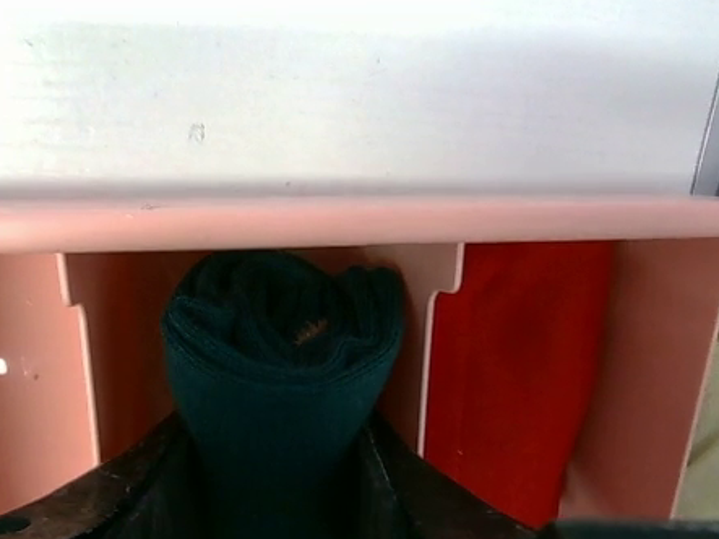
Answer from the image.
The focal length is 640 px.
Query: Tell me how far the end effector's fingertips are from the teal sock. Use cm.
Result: 3.7
